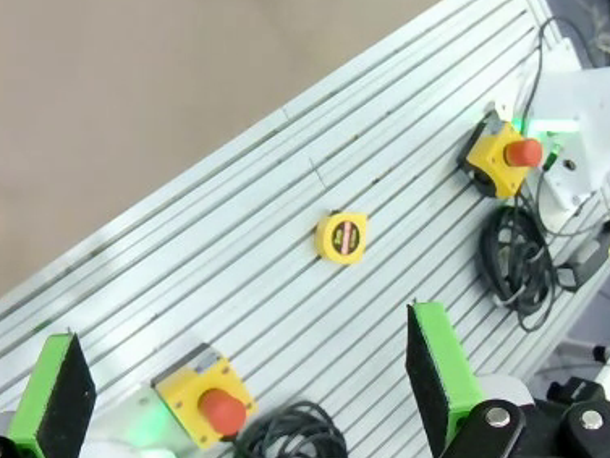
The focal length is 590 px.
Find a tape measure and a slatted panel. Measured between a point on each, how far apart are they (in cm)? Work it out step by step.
Tape measure: pixel (342, 235), depth ≈ 65.9 cm
Slatted panel: pixel (253, 207), depth ≈ 63.8 cm
Gap in the image plane ≈ 10.7 cm
Depth gap = 65.9 - 63.8 = 2.1 cm
Straight-line distance = √(gap in the image plane² + depth gap²) = √(10.7² + 2.1²) = 10.9 cm
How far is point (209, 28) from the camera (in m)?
0.47
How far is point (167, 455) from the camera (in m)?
0.56
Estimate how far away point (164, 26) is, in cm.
45.8
